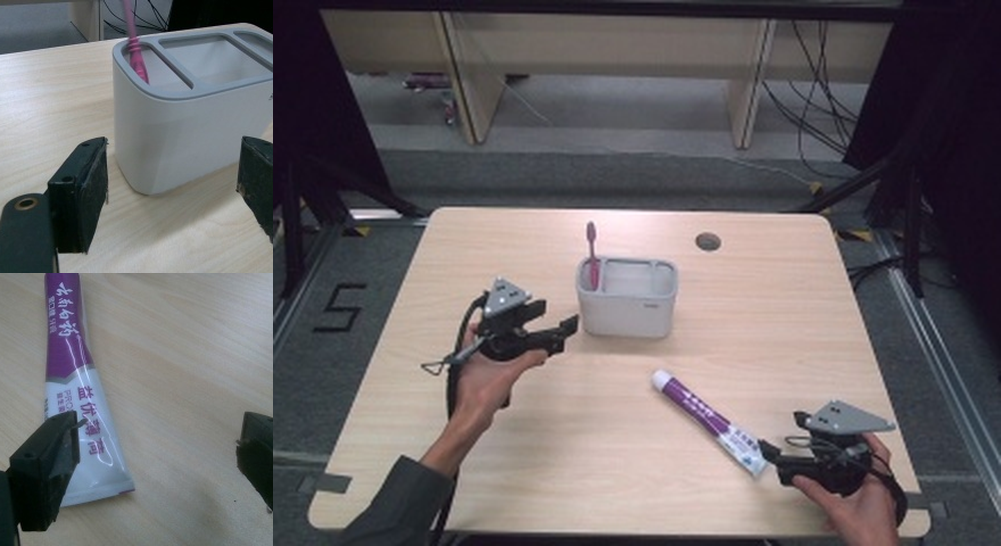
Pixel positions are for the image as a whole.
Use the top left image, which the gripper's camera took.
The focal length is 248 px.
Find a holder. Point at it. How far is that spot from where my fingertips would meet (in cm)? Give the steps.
Where the fingertips would meet: pixel (175, 152), depth ≈ 11.4 cm
Holder: pixel (198, 120), depth ≈ 16.8 cm
Ahead = object depth - fingertip depth = 16.8 - 11.4 = 5.4 cm
Right of the fingertips ≈ 2.0 cm
Down from the fingertips ≈ -1.9 cm
Distance = √(ahead² + right² + down²) = √(5.4² + 2.0² + (-1.9)²) = 6.1 cm
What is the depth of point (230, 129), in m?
0.20
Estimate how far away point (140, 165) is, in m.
0.20
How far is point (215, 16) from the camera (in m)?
1.17
